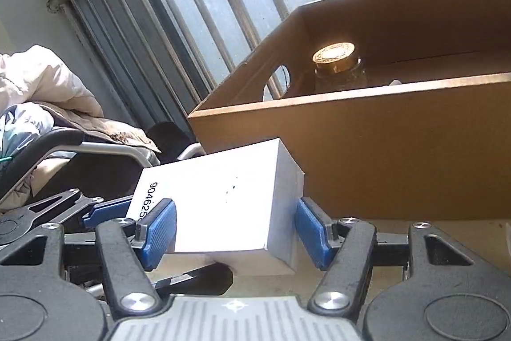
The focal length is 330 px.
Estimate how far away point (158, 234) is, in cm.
10.2
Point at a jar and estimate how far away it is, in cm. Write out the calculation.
Location: (335, 65)
Opposite edges: (314, 70), (361, 64)
Size in the image = sqrt((361 - 314)^2 + (70 - 64)^2) = 47 px
Real size: about 5.5 cm
Distance = focal length * real size / size in the image = 330 * 5.5 / 47 = 38.6 cm
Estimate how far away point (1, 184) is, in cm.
38.8
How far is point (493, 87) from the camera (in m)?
0.135
